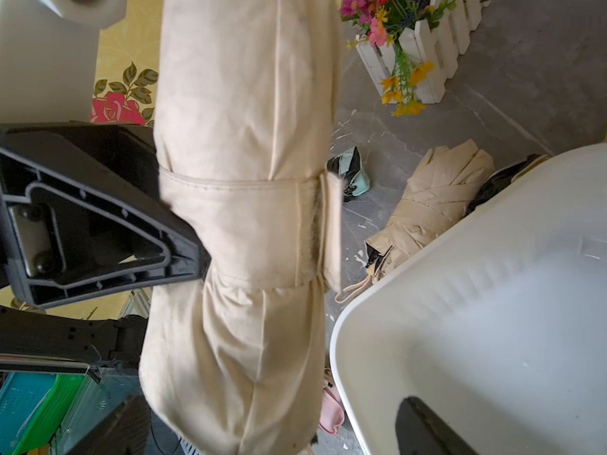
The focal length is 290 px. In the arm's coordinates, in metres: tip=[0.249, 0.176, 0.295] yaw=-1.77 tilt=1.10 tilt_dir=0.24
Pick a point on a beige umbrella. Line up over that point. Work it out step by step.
Beige umbrella: pixel (249, 45)
Spot straight below the gripper: (273, 412)
Gap right in the image ≈ 0.035 m (as if seen from straight overhead; perspective puts the point's pixel left of the landing spot)
Gap up in the image ≈ 0.083 m
Image right, in the arm's axes = (cos(yaw), sin(yaw)) = (cos(-1.77), sin(-1.77)) = (-0.198, -0.980)
Image up, in the arm's axes = (-sin(yaw), cos(yaw)) = (0.980, -0.198)
Move = gap right * image right + gap up * image up = 0.035 * (-0.198, -0.980) + 0.083 * (0.980, -0.198) = (0.074, -0.051) m
Goal = tip + move = (0.249, 0.176) + (0.074, -0.051) = (0.323, 0.125) m
Length of the move = sqrt(0.074^2 + (-0.051)^2) = 0.090 m
Lined up before the move (within 0.02 m)? 0.090 >= 0.02, so no
